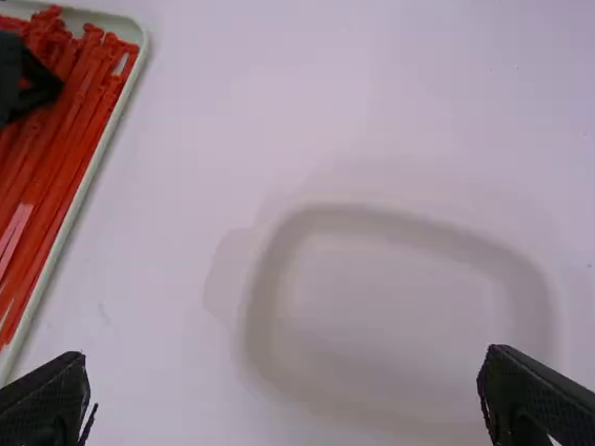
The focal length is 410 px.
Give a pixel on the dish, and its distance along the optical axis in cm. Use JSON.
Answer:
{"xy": [398, 312], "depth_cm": 28.9}

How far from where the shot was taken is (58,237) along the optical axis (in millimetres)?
308

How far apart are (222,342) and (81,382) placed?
0.666 ft

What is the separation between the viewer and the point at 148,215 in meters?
0.320

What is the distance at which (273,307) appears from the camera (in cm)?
29.3

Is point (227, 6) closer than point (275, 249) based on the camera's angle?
No

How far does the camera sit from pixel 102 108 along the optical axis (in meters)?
0.340

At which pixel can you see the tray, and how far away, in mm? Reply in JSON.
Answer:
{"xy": [105, 138], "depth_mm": 332}

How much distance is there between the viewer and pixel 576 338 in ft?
0.920

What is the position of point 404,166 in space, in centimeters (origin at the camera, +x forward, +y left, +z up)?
(32.4, -8.3, 4.4)

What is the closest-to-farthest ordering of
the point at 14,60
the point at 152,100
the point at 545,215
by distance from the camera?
1. the point at 14,60
2. the point at 545,215
3. the point at 152,100

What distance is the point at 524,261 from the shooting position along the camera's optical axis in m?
0.293

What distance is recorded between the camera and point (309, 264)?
0.301 m

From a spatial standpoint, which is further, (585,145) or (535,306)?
(585,145)

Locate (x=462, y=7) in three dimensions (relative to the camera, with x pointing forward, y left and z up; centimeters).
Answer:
(36.8, -14.6, 19.1)

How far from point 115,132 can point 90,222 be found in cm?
8.1

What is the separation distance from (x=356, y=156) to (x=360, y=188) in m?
0.028

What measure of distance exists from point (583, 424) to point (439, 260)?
0.787 ft

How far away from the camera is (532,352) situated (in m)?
0.273
